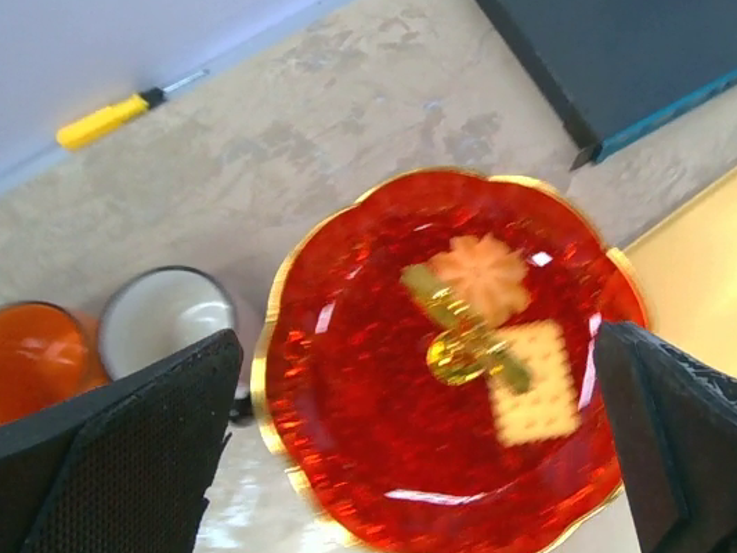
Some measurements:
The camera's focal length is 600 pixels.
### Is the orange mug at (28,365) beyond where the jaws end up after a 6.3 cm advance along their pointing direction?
yes

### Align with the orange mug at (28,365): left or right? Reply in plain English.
With respect to the fingers, the orange mug at (28,365) is located on the left.

